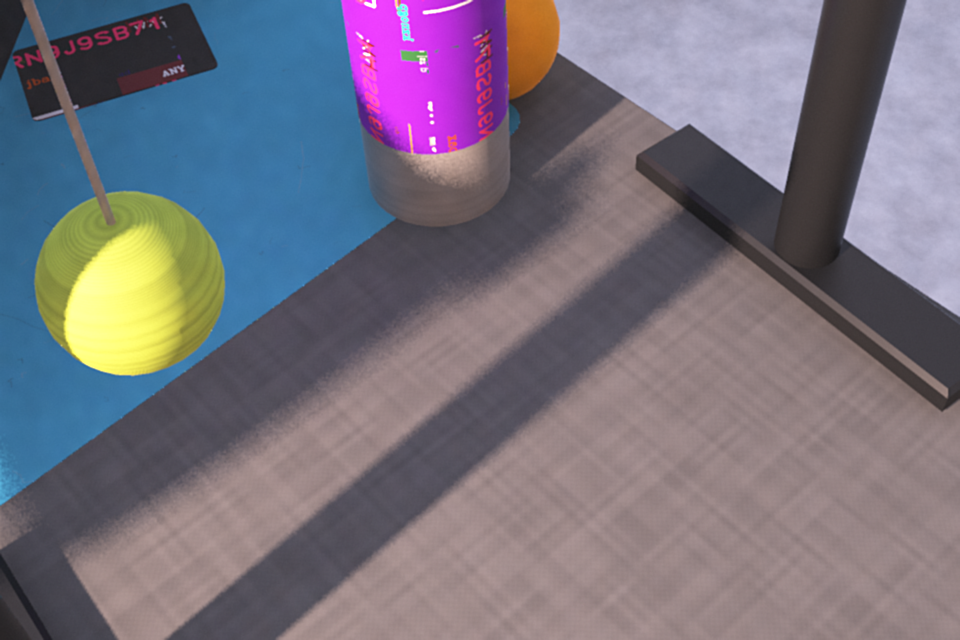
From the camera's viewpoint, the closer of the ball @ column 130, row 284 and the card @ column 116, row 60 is the ball.
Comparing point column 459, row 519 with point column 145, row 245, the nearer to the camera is point column 145, row 245.
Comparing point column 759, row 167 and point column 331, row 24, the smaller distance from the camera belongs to point column 331, row 24.
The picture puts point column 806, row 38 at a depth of 79 inches.
